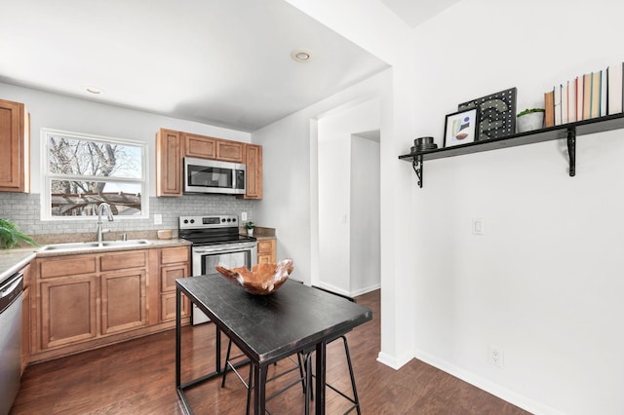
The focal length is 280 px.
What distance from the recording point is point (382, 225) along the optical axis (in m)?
2.38

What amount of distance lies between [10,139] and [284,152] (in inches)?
102

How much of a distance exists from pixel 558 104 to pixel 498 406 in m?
1.89

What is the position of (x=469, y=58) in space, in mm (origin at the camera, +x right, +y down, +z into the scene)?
(1176, -1110, 2059)

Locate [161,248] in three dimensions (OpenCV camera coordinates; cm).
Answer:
(-160, 44, 292)

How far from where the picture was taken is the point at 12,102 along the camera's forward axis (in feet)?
7.75

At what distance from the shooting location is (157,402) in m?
1.83

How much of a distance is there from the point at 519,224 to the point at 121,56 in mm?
3181

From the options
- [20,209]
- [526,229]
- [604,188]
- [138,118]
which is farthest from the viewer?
[138,118]

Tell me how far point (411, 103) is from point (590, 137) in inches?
48.8

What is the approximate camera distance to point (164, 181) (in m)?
3.29

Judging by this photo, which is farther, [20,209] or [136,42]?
[20,209]

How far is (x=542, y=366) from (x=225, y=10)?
296cm

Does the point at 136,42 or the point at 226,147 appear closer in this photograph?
the point at 136,42

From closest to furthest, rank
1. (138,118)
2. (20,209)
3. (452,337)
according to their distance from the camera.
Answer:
(452,337) < (20,209) < (138,118)

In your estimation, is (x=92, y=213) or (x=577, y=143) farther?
(x=92, y=213)

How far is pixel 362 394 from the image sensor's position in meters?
1.91

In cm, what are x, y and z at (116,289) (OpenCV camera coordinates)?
(-188, 79, 265)

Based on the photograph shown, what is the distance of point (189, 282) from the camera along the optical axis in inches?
70.8

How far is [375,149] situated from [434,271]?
8.19 ft

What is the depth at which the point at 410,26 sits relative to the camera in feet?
7.88

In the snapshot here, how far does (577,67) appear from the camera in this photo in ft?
5.20

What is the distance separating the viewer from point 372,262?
4297 mm
